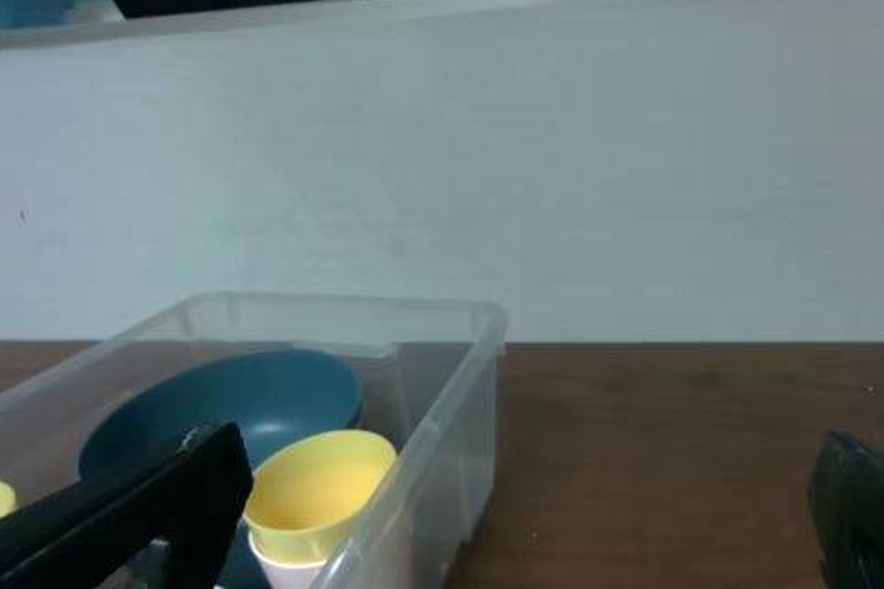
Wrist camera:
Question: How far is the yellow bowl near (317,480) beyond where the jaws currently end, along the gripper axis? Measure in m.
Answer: Looks like 0.156 m.

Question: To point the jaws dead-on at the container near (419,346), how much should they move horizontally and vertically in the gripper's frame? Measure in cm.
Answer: The sideways and vertical offset from the gripper's axis to the container near (419,346) is 7.6 cm to the left and 16.7 cm down.

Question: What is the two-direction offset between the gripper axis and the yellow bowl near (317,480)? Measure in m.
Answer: It's 0.106 m to the left and 0.158 m down.

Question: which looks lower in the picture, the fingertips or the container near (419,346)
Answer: The fingertips are lower in the picture.

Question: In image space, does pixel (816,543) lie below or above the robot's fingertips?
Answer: Pixel (816,543) appears below the robot's fingertips in the picture.

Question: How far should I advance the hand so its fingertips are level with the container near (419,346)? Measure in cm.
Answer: Estimated 29.6 cm.

